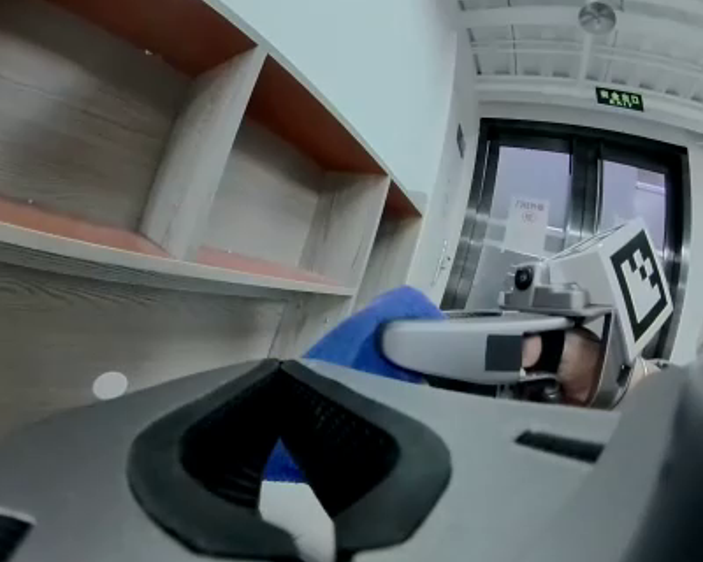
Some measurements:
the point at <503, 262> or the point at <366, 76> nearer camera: The point at <366, 76>.
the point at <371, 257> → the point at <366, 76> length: 455 mm.
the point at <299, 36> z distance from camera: 325 mm.
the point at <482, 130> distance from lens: 2205 mm.
